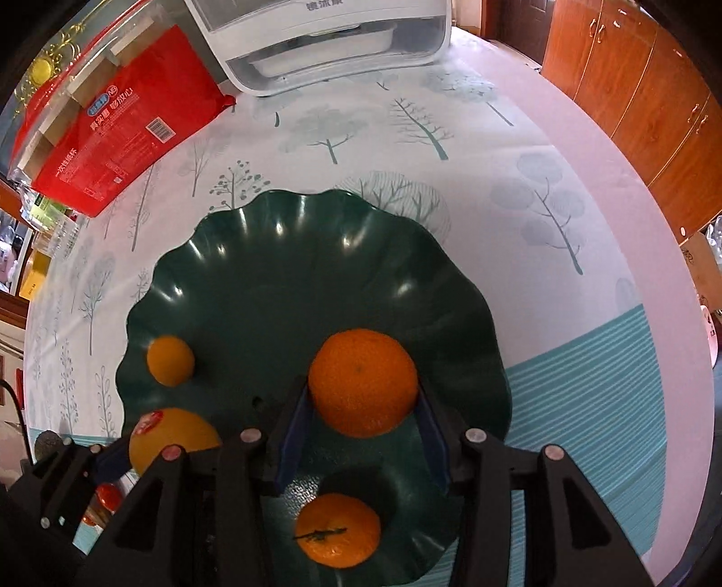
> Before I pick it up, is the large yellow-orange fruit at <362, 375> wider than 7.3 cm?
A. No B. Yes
A
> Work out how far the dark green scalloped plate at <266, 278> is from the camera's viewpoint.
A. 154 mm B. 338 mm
A
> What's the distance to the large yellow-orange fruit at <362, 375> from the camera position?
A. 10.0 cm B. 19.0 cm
A
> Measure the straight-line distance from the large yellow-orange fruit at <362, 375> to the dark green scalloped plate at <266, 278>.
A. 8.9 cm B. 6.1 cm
A
